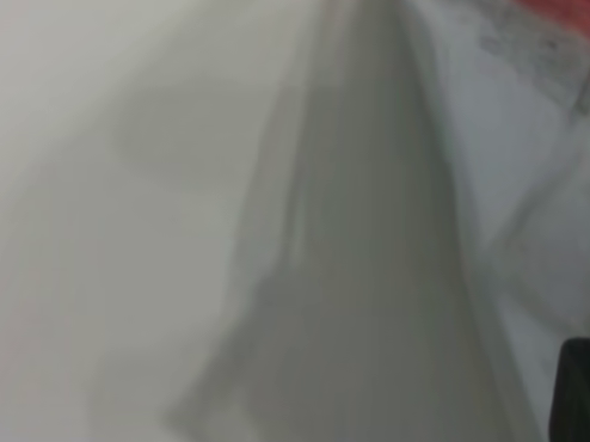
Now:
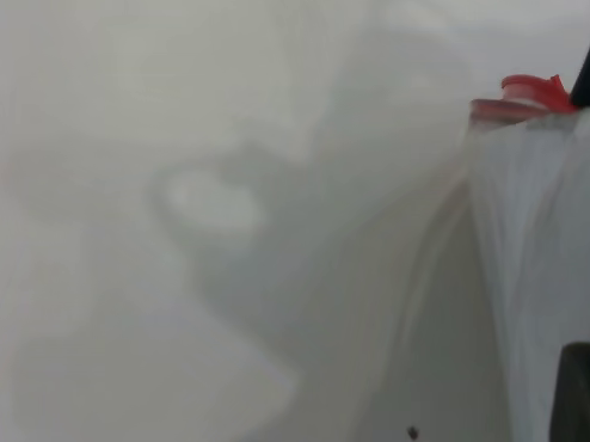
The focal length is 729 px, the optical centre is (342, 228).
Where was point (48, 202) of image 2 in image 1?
out of view
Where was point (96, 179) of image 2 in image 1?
out of view
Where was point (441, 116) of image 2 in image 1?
out of view
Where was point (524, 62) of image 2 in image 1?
out of view
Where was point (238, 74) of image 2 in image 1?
out of view
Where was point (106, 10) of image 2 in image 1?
out of view
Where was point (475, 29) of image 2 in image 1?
out of view
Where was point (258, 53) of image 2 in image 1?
out of view
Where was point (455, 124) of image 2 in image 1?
out of view
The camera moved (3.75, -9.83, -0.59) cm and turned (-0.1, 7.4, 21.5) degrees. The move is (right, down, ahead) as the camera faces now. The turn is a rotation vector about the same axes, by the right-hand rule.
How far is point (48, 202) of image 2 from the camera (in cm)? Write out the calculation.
In image 1: out of view, so can't triangulate
Depth ~ 29.3 cm
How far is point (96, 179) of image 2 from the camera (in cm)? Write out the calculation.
In image 1: out of view, so can't triangulate
Depth ~ 30.4 cm
